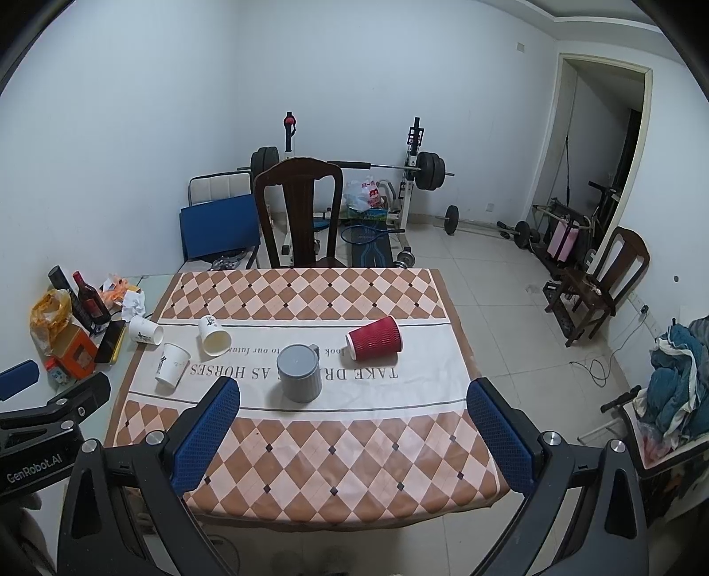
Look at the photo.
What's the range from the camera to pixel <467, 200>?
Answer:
About 255.5cm.
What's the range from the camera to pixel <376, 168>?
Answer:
About 227.0cm.
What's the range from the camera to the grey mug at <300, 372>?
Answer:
About 47.1cm.
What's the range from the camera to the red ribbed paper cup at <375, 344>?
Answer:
About 57.7cm.
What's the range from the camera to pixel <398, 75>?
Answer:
About 164.9cm.
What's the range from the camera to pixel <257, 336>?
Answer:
About 64.4cm.
